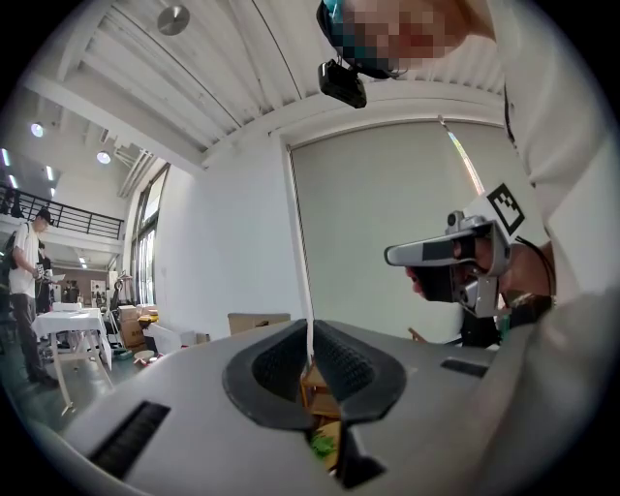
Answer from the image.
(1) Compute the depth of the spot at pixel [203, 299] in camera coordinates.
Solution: 1.3 m.
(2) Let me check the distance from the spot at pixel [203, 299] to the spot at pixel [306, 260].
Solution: 1.2 m.
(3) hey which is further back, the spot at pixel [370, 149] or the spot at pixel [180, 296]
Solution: The spot at pixel [180, 296].
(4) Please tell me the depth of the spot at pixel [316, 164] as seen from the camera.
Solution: 1.4 m.
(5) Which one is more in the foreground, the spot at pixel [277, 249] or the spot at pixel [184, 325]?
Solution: The spot at pixel [277, 249].
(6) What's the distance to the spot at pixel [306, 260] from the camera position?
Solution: 1.2 m.
